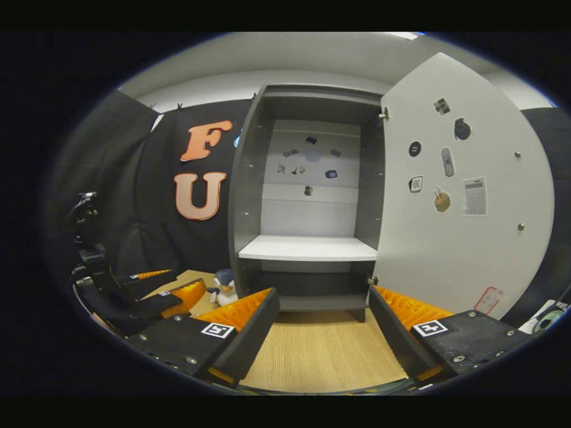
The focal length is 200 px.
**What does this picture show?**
A fisheye view from a gripper with orange-lined fingers facing an open grey cabinet with a white shelf, with dark fabric and large orange letters on the left.

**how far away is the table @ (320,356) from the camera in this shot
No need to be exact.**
About 36cm

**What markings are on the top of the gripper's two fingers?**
Each has a small square black-and-white marker on it.

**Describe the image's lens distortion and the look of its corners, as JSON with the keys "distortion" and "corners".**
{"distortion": "strong fisheye", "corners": "black"}

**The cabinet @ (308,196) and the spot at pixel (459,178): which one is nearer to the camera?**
The spot at pixel (459,178)

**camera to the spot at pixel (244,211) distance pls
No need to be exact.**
About 53cm

